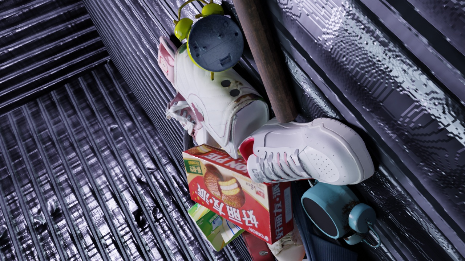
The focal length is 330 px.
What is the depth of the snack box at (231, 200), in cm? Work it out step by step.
Edge pixels: (184, 166), (293, 219)
Actual size across the view ≈ 22.5 cm
Apparent size = √((293 − 184)² + (219 − 166)²) = 121 px
Distance = focal length × actual size ÷ apparent size = 330 × 22.5 ÷ 121 = 61.4 cm
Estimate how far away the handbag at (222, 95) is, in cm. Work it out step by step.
Edge pixels: (178, 48), (258, 128)
Actual size across the view ≈ 20.5 cm
Apparent size = √((258 − 178)² + (128 − 48)²) = 113 px
Distance = focal length × actual size ÷ apparent size = 330 × 20.5 ÷ 113 = 59.9 cm
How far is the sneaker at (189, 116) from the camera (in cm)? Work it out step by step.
Edge pixels: (172, 100), (219, 147)
Actual size across the view ≈ 15.4 cm
Apparent size = √((219 − 172)² + (147 − 100)²) = 66 px
Distance = focal length × actual size ÷ apparent size = 330 × 15.4 ÷ 66 = 77.0 cm
